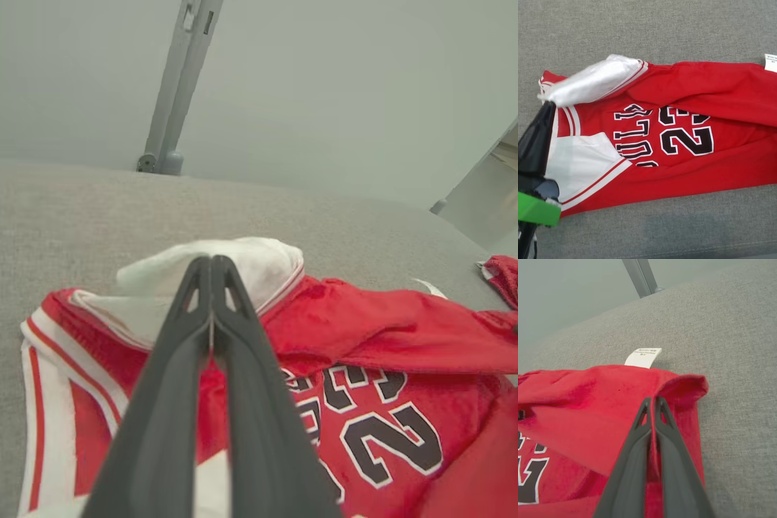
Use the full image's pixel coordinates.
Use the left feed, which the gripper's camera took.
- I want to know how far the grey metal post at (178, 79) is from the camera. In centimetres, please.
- I'd say 60.5 cm.
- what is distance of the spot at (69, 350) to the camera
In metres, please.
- I'd estimate 0.186 m.
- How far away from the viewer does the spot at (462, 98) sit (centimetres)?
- The spot at (462, 98) sits about 96.3 cm away.
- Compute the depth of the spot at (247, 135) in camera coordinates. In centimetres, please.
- It's 76.4 cm away.
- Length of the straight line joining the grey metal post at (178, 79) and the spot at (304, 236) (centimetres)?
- Around 40.7 cm, point to point.
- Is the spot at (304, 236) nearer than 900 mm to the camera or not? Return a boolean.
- True
